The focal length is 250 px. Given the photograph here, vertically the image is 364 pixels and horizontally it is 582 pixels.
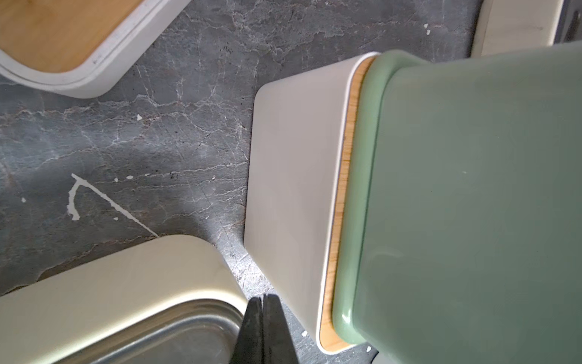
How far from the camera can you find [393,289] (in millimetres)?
98

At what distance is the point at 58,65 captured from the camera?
76mm

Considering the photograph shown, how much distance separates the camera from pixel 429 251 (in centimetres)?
8.8

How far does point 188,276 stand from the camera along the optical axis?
0.113 meters

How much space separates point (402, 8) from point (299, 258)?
0.789 feet

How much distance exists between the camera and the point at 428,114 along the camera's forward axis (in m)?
0.089

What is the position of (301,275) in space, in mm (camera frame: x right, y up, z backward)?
(5, -43, -128)

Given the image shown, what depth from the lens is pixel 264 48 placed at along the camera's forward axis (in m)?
0.175

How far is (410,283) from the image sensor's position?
0.306 feet

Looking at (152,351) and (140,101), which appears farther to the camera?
(140,101)

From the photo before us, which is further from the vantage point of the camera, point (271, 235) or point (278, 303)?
point (271, 235)

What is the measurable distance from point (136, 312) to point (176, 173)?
84 millimetres

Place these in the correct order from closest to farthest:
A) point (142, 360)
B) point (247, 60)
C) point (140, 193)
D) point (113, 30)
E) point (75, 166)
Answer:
1. point (113, 30)
2. point (142, 360)
3. point (75, 166)
4. point (140, 193)
5. point (247, 60)

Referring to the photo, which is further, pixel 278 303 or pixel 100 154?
pixel 100 154

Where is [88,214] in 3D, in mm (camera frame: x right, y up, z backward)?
(-119, -18, -135)

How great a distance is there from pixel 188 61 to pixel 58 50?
8.1cm

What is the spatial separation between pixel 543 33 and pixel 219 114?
31.3cm

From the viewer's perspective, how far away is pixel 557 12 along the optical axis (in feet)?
0.833

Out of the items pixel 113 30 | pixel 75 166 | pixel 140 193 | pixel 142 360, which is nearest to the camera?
pixel 113 30

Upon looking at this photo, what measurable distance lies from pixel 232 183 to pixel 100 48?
113 millimetres

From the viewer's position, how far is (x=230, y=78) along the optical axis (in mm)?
166

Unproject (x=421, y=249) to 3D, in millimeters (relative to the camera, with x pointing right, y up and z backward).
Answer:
(43, -21, -90)

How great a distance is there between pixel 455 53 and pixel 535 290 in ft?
1.015
